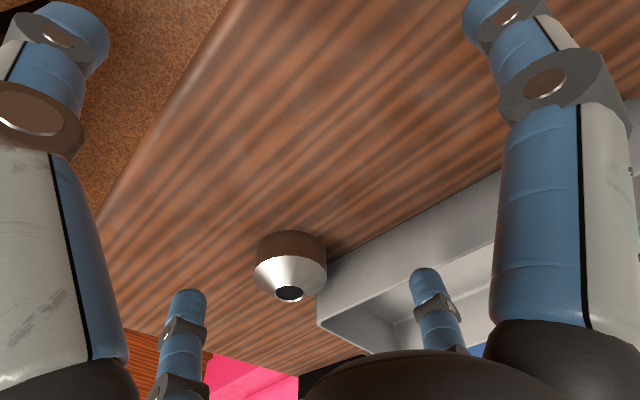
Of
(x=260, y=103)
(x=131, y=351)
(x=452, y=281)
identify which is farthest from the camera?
(x=131, y=351)

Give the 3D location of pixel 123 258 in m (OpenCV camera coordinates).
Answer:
(-0.195, 0.058, 0.323)

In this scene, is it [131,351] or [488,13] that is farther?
[131,351]

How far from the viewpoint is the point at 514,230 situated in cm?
6.2

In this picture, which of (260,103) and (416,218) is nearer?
(260,103)

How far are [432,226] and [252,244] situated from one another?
167 millimetres

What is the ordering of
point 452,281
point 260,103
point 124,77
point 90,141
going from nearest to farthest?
point 260,103, point 452,281, point 124,77, point 90,141

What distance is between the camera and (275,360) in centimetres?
50.0

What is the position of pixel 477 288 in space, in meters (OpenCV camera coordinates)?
(0.181, 0.102, 0.374)

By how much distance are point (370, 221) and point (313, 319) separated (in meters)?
0.187

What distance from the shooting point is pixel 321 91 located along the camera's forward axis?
0.215m

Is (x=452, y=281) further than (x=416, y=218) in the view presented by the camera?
Yes

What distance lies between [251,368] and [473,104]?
1.489 metres

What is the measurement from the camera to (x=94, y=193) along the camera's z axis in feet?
4.070

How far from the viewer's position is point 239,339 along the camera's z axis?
449 mm

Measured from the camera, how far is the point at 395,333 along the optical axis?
1.351 ft

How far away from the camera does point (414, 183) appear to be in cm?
27.1

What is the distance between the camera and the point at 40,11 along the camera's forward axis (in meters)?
0.102

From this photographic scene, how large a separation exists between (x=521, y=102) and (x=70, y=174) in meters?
0.103

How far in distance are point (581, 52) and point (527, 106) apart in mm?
15

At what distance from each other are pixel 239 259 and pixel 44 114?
0.889ft

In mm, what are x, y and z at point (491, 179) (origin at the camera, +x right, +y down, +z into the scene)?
(137, -16, 259)

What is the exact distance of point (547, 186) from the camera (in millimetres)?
61
